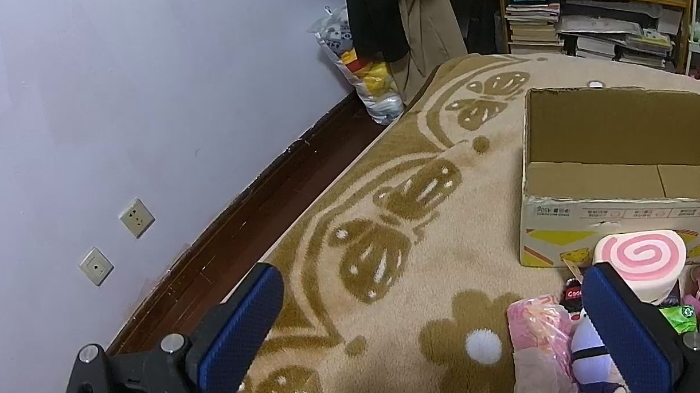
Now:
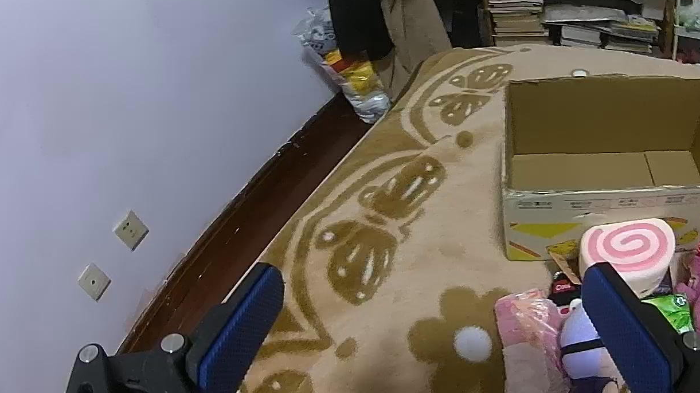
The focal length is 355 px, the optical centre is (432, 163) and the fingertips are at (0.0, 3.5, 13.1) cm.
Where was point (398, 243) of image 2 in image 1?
[411, 244]
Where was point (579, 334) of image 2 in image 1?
[590, 340]
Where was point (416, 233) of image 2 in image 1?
[430, 235]
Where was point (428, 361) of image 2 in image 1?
[438, 363]
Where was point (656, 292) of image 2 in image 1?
[664, 303]
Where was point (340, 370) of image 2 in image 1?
[348, 368]
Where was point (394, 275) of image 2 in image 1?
[407, 276]
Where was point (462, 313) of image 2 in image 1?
[473, 316]
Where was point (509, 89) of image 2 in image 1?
[530, 96]
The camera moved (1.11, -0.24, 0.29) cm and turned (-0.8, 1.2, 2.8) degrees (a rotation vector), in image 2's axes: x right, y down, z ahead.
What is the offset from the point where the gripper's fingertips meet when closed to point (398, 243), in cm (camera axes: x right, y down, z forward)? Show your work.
Match in image 1: (411, 244)
Lens distortion: small
Without the rotation = (411, 244) rotated by (0.8, -1.2, -2.8) degrees = (407, 240)
Disparity in x = 407 - 398 = 9 px, too small to triangulate
Depth by eye ~ 37.6 cm
Right of the camera ~ -3.8 cm
Down from the camera ~ 8.6 cm
From the fingertips = (right, down, depth) - fingertips = (-3.8, 8.6, 37.6) - (0.0, 3.5, 13.1) = (-3.8, 5.1, 24.5) cm
Between the fingers? no
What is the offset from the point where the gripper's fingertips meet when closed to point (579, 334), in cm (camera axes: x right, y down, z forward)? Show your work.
Match in image 1: (590, 340)
Lens distortion: too large to triangulate
Depth by eye ~ 21.3 cm
Right of the camera ~ 10.3 cm
Down from the camera ~ 12.0 cm
From the fingertips = (right, down, depth) - fingertips = (10.3, 12.0, 21.3) - (0.0, 3.5, 13.1) = (10.3, 8.5, 8.2) cm
Between the fingers? no
